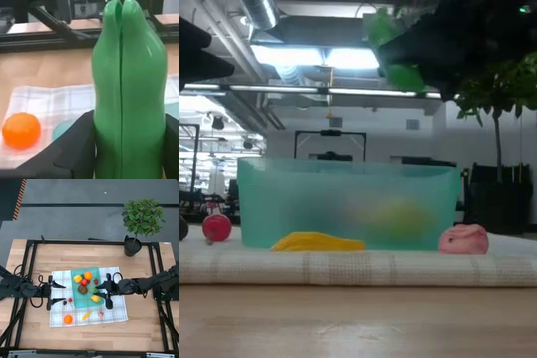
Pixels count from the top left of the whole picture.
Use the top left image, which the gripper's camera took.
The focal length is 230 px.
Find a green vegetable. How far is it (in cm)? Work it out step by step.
Pixel: (129, 106)
Endpoints: (94, 108), (164, 108)
Size in pixels = 164 - 94 = 70 px
Real size ≈ 2.6 cm
Depth = focal length × real size / size in pixels = 230 × 2.6 / 70 = 8.5 cm
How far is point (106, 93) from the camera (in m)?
0.08
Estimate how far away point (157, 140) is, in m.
0.08
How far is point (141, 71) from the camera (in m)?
0.08
